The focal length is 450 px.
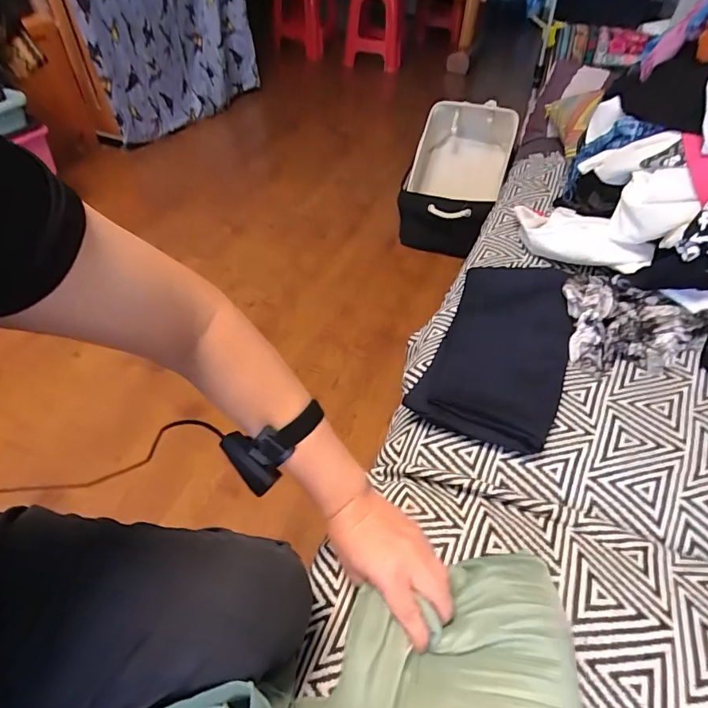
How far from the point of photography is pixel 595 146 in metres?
0.914

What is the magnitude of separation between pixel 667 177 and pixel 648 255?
0.126 metres

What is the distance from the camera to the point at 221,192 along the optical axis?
2.292 meters

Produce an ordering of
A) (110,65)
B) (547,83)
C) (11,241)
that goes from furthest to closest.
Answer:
(110,65) → (547,83) → (11,241)

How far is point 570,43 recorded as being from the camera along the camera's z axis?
1331 mm

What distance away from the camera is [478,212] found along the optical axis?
1.413 m

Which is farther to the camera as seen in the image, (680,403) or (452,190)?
(452,190)

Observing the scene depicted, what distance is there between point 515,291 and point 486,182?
1.165 m

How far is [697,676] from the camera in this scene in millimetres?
402

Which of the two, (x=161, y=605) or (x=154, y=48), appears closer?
(x=161, y=605)

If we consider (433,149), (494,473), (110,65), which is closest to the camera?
(494,473)

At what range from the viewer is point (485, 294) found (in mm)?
754

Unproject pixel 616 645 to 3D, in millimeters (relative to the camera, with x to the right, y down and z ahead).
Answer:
(262, 290, 426)

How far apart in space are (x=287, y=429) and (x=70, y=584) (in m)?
0.220

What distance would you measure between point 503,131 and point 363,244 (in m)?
0.581

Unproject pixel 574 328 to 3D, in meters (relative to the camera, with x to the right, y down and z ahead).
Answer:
(0.352, -0.039, 0.708)

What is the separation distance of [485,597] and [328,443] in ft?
0.706

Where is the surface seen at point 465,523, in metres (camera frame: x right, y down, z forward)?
(0.139, 0.210, 0.545)

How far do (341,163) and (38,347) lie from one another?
139.3cm

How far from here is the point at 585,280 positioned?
0.707m

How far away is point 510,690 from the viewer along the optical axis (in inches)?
14.13

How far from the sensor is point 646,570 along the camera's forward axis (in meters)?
0.488

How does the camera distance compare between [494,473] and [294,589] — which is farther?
[494,473]
